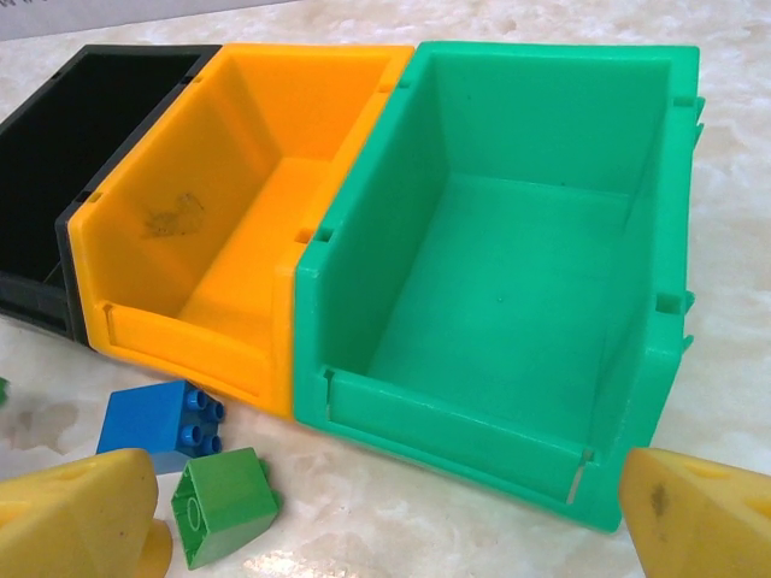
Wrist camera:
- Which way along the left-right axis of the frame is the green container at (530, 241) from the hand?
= right
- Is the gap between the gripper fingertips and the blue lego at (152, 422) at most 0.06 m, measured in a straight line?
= no
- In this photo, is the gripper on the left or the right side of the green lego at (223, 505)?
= right
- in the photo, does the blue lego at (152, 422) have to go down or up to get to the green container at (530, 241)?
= up
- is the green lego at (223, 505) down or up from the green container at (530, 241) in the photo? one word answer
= down
